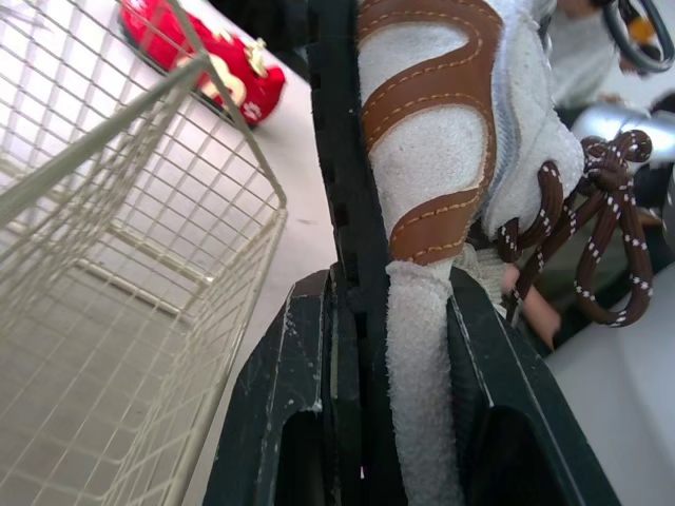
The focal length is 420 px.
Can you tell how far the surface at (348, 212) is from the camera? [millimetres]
Looks like 84 millimetres.
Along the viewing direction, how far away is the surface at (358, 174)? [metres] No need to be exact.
Looks like 0.09 metres.
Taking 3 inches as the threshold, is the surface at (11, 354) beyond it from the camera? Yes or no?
yes
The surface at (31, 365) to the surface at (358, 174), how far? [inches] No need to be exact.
About 7 inches.
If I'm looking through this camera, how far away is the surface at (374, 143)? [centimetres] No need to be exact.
The depth is 8 centimetres.
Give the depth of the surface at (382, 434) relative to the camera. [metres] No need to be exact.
Estimated at 0.07 metres.
